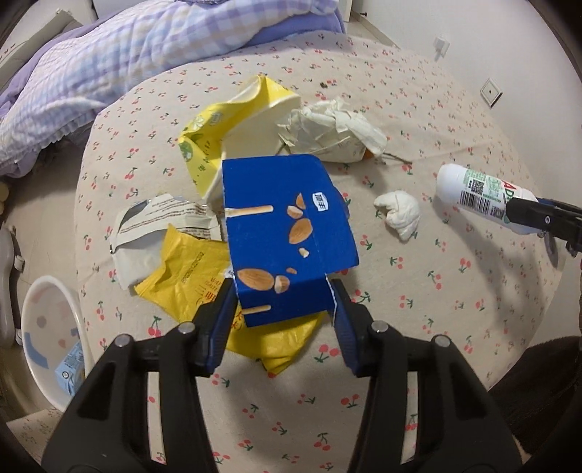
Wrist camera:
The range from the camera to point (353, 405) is 12.0 centimetres.
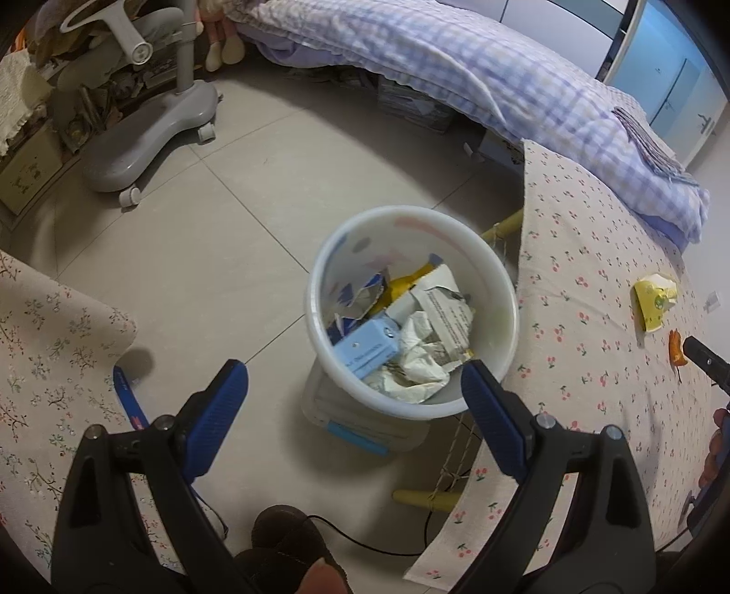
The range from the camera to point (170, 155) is 69.3 centimetres.
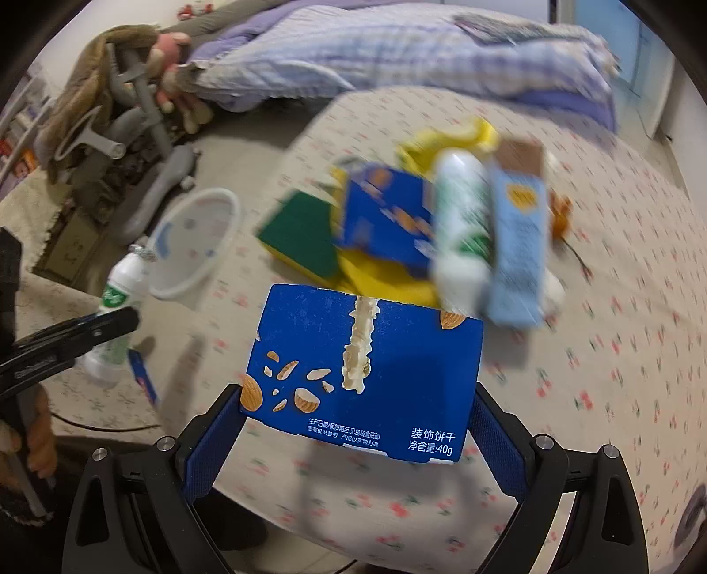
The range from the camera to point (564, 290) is 17.7 centimetres.
